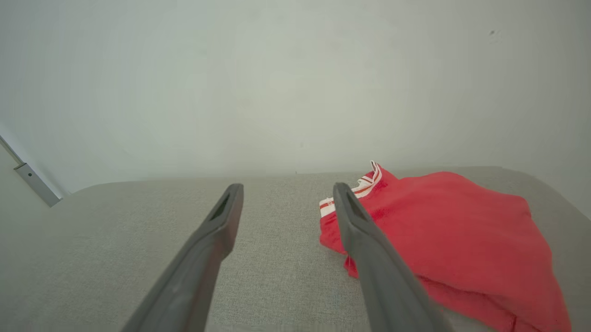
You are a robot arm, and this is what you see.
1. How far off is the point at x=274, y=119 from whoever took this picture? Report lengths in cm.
54.1 centimetres
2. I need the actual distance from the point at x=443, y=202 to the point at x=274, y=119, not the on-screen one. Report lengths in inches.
15.8 inches
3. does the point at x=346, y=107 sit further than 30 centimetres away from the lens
yes
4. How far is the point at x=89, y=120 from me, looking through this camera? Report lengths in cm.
65.3 centimetres
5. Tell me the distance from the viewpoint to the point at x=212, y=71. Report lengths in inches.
20.0 inches
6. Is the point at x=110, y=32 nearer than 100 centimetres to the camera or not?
yes
